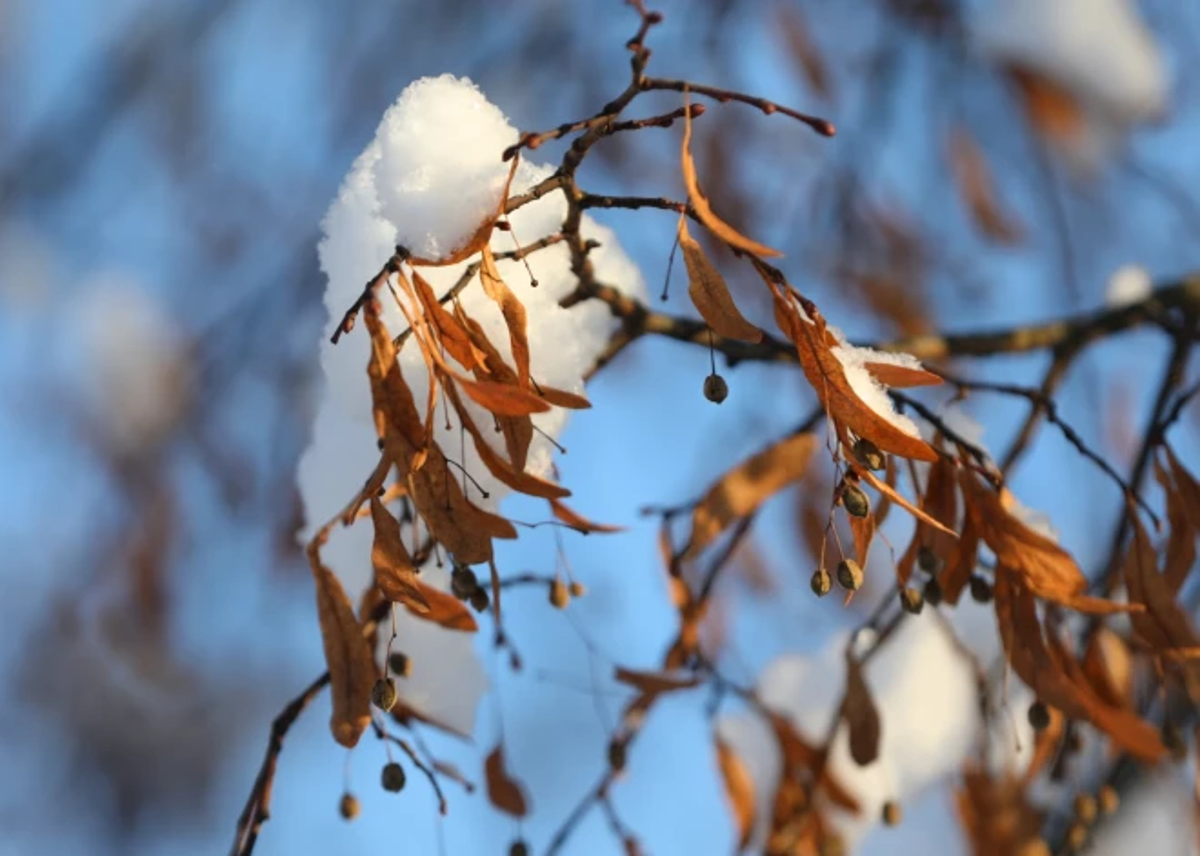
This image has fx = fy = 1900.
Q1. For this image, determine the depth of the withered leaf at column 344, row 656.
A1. 0.558m

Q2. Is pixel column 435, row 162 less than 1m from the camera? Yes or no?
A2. yes

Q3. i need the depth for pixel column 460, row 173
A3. 0.561m

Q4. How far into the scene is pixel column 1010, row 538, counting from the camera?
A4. 0.597m

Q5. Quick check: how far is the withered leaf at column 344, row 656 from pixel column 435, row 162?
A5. 0.149m

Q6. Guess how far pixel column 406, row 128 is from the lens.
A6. 0.576m

